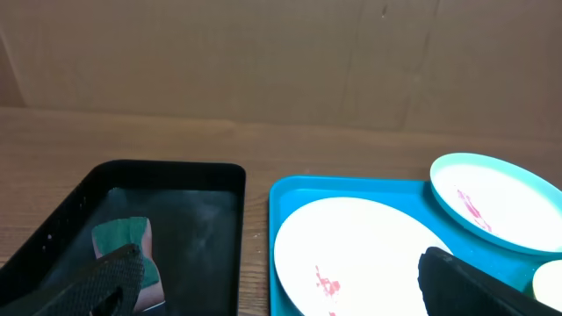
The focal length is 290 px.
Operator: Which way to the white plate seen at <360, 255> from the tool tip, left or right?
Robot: Right.
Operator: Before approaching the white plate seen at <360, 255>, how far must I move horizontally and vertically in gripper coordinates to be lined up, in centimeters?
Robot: Right 8.5 cm and down 15.8 cm.
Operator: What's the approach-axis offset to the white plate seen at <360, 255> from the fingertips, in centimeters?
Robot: 16.0 cm.
